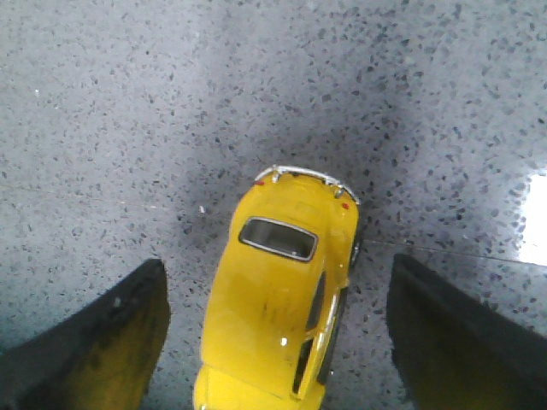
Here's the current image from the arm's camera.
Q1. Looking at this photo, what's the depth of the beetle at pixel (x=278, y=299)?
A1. approx. 127 millimeters

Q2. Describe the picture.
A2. A yellow toy car sits on a speckled grey surface between two blurry dark gripper fingers.

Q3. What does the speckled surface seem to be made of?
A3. It seems to be made of stone or terrazzo.

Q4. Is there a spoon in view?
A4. No, there is no spoon in view.

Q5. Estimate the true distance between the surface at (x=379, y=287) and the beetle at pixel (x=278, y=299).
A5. approx. 47 millimeters

